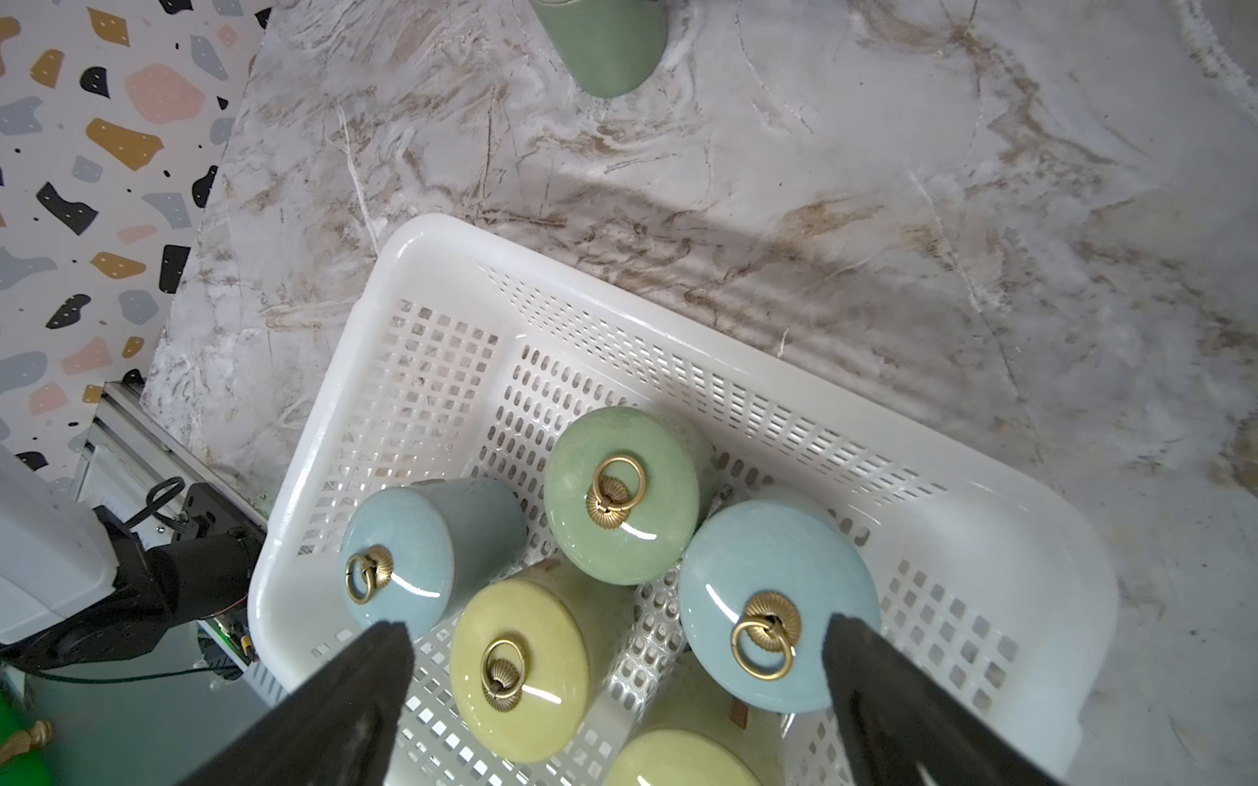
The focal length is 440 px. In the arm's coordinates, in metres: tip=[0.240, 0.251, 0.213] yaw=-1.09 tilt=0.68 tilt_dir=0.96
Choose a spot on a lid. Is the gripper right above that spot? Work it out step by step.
Lid: pixel (631, 552)
Spot straight below the gripper: (706, 547)
Offset right in the picture ≈ -0.035 m
Offset up in the picture ≈ -0.004 m
Picture right, in the arm's axes = (cos(yaw), sin(yaw)) = (cos(-1.09), sin(-1.09)) = (0.462, -0.887)
Picture up, in the arm's axes = (-sin(yaw), cos(yaw)) = (0.887, 0.462)
Move = offset right * picture right + offset up * picture up = -0.035 * (0.462, -0.887) + (-0.004) * (0.887, 0.462) = (-0.020, 0.029) m
New position = tip + move = (0.240, 0.251) + (-0.020, 0.029) = (0.220, 0.280) m
Distance to move = sqrt((-0.020)^2 + 0.029^2) = 0.035 m
Lined up (within 0.02 m)? 0.035 >= 0.02, so no
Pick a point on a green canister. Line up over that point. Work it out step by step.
Green canister: pixel (609, 37)
Spot straight below the gripper: (706, 547)
Offset right in the picture ≈ -0.061 m
Offset up in the picture ≈ 0.283 m
Picture right, in the arm's axes = (cos(yaw), sin(yaw)) = (cos(-1.09), sin(-1.09)) = (0.462, -0.887)
Picture up, in the arm's axes = (-sin(yaw), cos(yaw)) = (0.887, 0.462)
Move = offset right * picture right + offset up * picture up = -0.061 * (0.462, -0.887) + 0.283 * (0.887, 0.462) = (0.223, 0.185) m
New position = tip + move = (0.240, 0.251) + (0.223, 0.185) = (0.463, 0.436) m
Distance to move = sqrt(0.223^2 + 0.185^2) = 0.290 m
Lined up before the move (within 0.02 m)? 0.290 >= 0.02, so no
